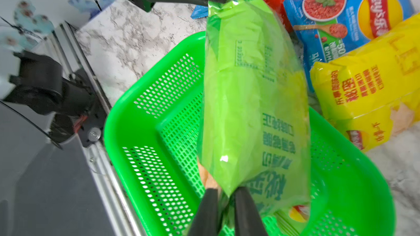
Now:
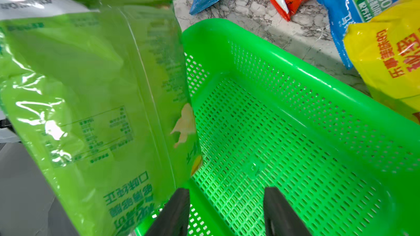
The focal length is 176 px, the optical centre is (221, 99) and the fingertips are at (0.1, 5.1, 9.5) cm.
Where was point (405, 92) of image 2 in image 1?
[343, 116]
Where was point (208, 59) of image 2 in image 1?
[204, 63]
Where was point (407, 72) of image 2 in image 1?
[345, 102]
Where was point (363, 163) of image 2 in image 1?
[311, 162]
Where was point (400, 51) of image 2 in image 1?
[343, 87]
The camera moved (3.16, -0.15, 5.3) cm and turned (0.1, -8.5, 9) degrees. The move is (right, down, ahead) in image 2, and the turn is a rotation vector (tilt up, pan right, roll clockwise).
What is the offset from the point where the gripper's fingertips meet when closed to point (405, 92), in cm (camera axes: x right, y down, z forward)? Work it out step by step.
In image 1: (343, 116)
Lens distortion: small, but non-square pixels can throw off triangulation
Estimated depth ≈ 17.9 cm
Right of the camera = (x - centre x) × depth / focal length = (405 - 221) × 17.9 / 176 = 18.7 cm
Down from the camera = (y - centre y) × depth / focal length = (92 - 99) × 17.9 / 176 = -0.7 cm
Offset = (right, down, depth) - fingertips = (18.7, -0.7, 17.9) - (0.1, 5.1, 9.5) = (18.6, -5.8, 8.4) cm
Between the fingers? no
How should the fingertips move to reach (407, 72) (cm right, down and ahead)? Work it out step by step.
In image 1: (345, 102)
Lens distortion: small, but non-square pixels can throw off triangulation
Estimated depth ≈ 17.2 cm
Right of the camera = (x - centre x) × depth / focal length = (407 - 221) × 17.2 / 176 = 18.2 cm
Down from the camera = (y - centre y) × depth / focal length = (72 - 99) × 17.2 / 176 = -2.6 cm
Offset = (right, down, depth) - fingertips = (18.2, -2.6, 17.2) - (0.1, 5.1, 9.5) = (18.1, -7.7, 7.7) cm
Between the fingers? no
